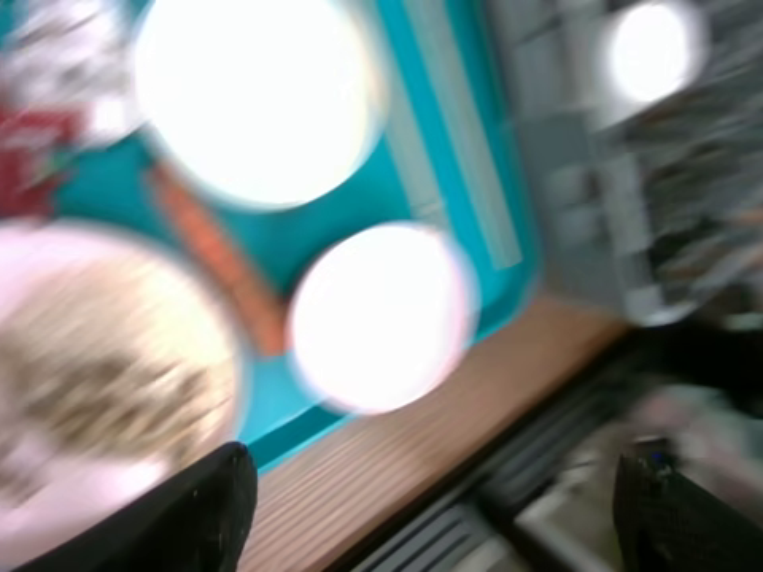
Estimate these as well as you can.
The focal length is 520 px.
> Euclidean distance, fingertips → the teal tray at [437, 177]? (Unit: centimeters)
I'd put it at 29.4 cm.
